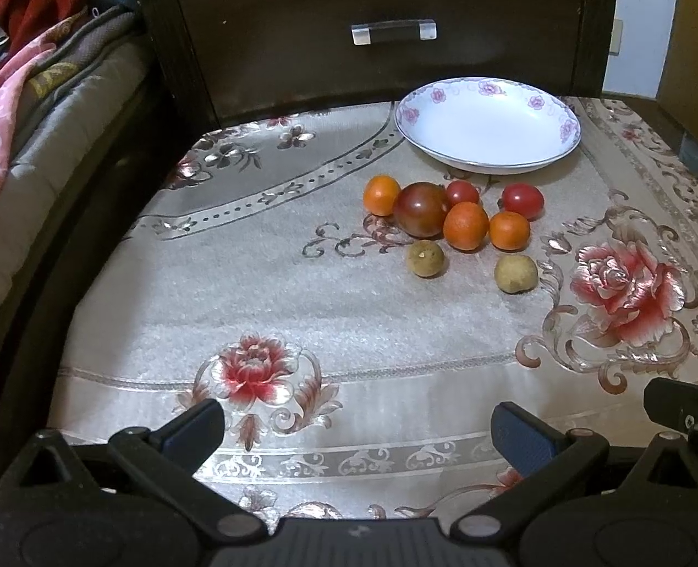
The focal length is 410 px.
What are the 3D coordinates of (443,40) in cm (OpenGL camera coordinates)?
(10.0, 26.9, -39.0)

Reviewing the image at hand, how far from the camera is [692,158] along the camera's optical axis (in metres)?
0.667

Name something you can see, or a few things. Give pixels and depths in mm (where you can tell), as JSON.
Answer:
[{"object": "dark red-brown tomato", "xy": [421, 209], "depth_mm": 285}, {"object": "white floral plate", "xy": [487, 158]}, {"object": "dark wooden nightstand", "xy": [377, 31], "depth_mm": 373}]

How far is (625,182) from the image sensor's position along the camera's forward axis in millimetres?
319

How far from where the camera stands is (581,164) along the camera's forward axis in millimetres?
343

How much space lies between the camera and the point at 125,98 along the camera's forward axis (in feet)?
1.251

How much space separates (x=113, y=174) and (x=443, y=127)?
1.107 ft

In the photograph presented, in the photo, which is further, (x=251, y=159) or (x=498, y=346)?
(x=251, y=159)

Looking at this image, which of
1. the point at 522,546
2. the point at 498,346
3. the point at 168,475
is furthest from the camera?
the point at 498,346

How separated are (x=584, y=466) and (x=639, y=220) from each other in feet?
1.006

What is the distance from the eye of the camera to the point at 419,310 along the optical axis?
26.4 centimetres

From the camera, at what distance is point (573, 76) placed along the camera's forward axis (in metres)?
0.404

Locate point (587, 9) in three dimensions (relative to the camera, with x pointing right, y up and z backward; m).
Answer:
(0.263, 0.317, -0.332)

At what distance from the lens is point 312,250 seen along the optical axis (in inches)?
12.33

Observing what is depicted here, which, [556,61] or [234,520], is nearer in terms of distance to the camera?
[234,520]

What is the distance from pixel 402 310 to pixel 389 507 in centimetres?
12.4

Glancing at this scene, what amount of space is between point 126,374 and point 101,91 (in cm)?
28.0

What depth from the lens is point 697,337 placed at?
0.209m
